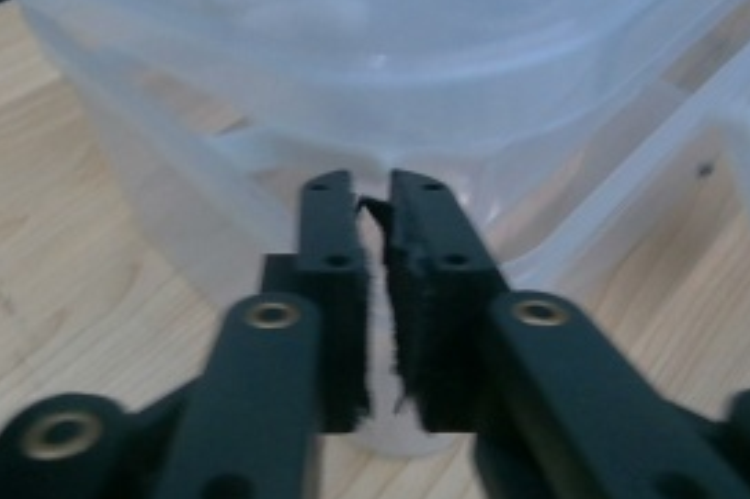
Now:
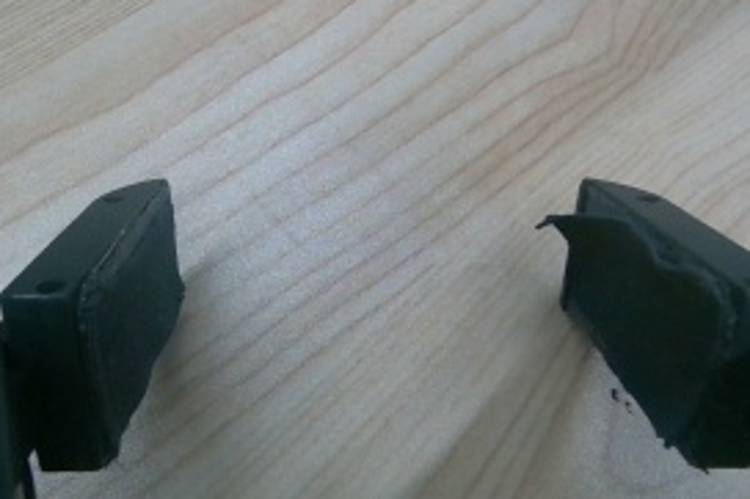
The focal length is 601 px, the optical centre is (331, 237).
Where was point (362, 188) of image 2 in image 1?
out of view
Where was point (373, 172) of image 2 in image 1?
out of view
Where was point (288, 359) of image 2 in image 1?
out of view
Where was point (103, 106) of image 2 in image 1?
out of view
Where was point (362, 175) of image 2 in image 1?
out of view
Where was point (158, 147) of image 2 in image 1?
out of view
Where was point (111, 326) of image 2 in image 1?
on the gripper
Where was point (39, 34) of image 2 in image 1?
out of view
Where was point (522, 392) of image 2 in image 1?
out of view
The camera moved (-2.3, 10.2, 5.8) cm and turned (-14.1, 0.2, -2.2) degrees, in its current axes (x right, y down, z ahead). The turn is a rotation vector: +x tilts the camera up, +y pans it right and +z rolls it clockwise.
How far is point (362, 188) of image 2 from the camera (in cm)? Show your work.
In image 1: out of view, so can't triangulate
Depth ≈ 12.0 cm
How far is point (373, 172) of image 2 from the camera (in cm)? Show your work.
In image 1: out of view, so can't triangulate
Depth ≈ 12.2 cm
